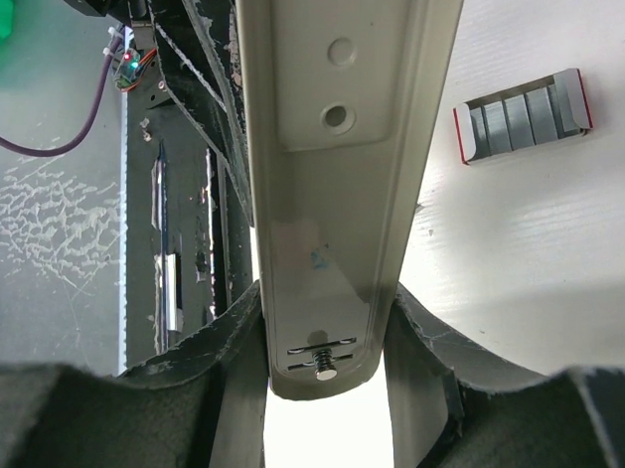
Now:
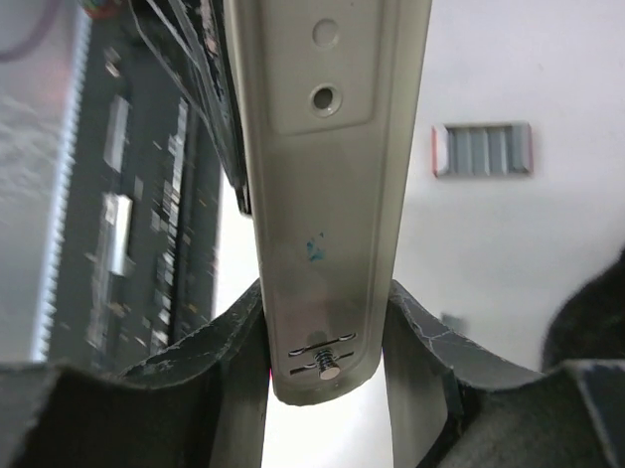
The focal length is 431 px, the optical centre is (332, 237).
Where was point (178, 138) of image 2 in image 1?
[208, 187]
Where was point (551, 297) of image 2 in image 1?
out of view
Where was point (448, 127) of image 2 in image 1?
[473, 104]
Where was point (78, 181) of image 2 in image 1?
[133, 246]
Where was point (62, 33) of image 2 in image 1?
[113, 114]
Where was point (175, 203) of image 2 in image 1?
[210, 251]
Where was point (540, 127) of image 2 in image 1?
[595, 72]
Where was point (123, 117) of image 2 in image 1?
[160, 178]
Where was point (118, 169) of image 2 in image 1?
[161, 228]
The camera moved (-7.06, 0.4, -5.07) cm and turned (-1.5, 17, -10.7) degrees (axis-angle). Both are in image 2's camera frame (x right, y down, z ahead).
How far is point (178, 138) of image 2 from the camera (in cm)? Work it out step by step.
In image 1: (208, 187)
Lens distortion: small
Without the rotation = (208, 187) rotated by (1.5, -17, 10.7) degrees = (67, 129)
Shift in x = 67 − 178 = -111 px
Pixels from centre = 67 − 332 = -265 px
Depth = (focal length × move right − pixels from centre × move ahead) ÷ shift = (431 × (-7.06) − (-265) × (-5.07)) ÷ (-111) = (-3042.86 − 1343.55) ÷ (-111) = -4386.41 ÷ (-111) = 39.5 cm
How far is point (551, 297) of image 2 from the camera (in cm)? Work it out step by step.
In image 1: out of view, so can't triangulate
Depth ≈ 30.9 cm
